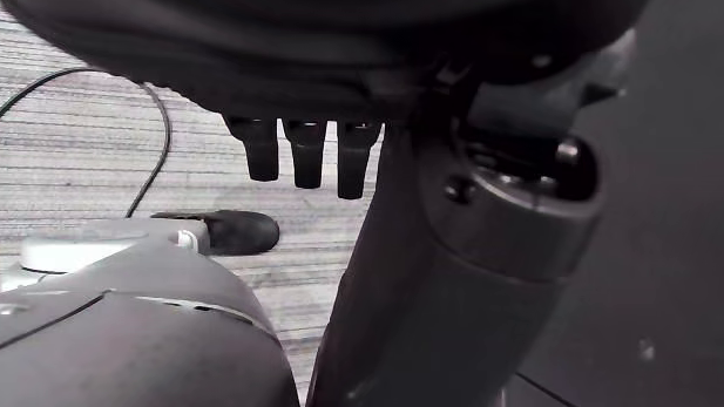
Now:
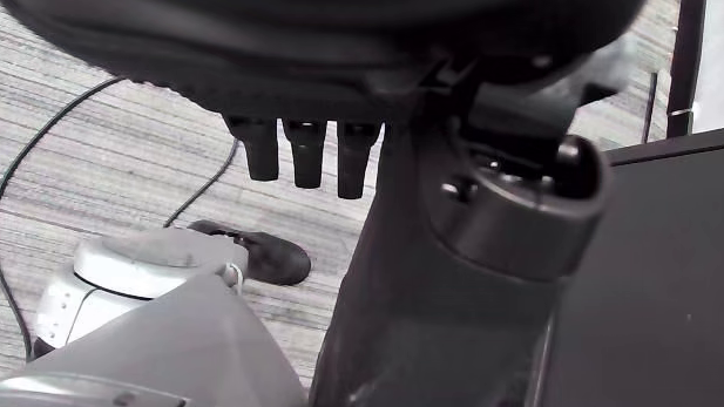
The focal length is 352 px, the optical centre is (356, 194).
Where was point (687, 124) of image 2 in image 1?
out of view
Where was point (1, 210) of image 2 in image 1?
hidden
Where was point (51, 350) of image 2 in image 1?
hidden
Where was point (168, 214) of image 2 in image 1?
moved
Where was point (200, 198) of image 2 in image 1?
moved
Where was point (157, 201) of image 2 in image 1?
moved
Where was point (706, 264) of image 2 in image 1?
out of view
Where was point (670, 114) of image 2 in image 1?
out of view
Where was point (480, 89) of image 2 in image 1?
on the gripper
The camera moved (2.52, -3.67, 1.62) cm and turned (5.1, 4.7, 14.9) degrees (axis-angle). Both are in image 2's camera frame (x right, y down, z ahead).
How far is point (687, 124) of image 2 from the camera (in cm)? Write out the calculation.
In image 1: out of view, so can't triangulate
Depth ≈ 53.0 cm
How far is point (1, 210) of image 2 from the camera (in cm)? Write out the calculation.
In image 1: hidden, so can't triangulate
Depth ≈ 26.2 cm
